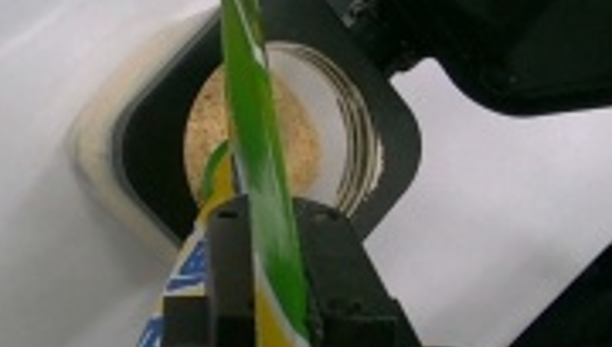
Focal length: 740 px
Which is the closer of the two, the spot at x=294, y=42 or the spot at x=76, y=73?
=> the spot at x=294, y=42
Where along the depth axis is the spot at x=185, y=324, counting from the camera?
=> 3.7 inches
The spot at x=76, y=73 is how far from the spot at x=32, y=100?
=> 0.7 inches
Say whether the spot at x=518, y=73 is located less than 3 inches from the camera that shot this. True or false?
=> false
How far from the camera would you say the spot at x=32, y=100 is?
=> 9.7 inches
